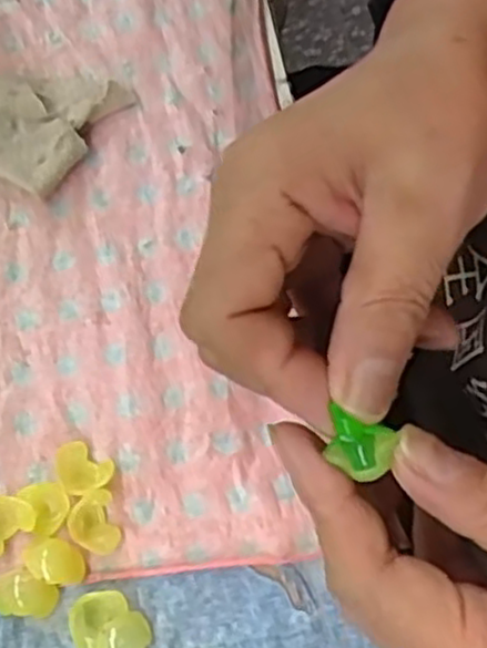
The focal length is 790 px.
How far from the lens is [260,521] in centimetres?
29.9

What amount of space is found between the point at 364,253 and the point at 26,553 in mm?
164

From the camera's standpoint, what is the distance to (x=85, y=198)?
13.20 inches

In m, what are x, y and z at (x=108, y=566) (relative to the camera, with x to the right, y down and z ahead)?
(-0.051, 0.090, 0.290)

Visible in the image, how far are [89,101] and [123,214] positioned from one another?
0.051 meters

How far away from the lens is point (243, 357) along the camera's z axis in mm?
223

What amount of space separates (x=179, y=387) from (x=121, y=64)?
151mm

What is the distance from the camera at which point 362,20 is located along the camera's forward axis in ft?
3.879

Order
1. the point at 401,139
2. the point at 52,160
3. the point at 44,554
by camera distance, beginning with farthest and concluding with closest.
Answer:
the point at 52,160 → the point at 44,554 → the point at 401,139

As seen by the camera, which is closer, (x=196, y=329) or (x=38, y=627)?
(x=196, y=329)

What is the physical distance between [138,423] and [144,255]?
7.2 cm

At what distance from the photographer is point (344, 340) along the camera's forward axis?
22.9cm

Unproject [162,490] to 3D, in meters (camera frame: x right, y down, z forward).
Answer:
(-0.031, 0.064, 0.301)

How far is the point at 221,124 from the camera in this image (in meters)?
0.350

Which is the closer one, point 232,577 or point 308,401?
point 308,401

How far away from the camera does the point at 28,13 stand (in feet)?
1.176

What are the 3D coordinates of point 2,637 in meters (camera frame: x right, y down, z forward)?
(-0.087, 0.114, 0.278)

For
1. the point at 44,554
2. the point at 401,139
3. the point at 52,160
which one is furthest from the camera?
the point at 52,160

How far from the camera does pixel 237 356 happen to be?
0.223 meters

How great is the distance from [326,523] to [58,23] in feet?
0.845

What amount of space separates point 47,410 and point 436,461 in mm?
152

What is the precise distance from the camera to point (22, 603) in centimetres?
27.4

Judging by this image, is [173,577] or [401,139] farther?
[173,577]
